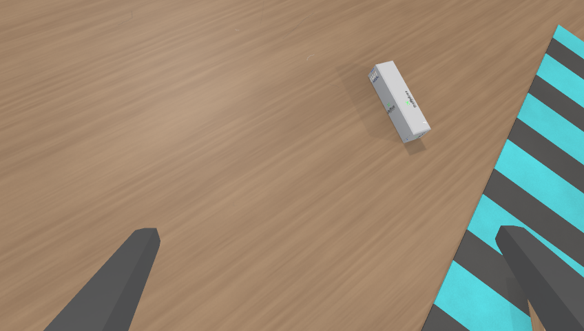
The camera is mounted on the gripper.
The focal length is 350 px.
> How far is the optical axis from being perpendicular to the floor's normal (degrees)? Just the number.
65
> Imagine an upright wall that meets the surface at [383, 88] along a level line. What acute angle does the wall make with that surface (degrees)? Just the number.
1
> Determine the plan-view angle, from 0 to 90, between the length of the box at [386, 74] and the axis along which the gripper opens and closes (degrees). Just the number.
67
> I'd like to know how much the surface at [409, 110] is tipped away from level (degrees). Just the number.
0
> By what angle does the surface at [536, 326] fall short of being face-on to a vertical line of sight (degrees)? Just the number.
90
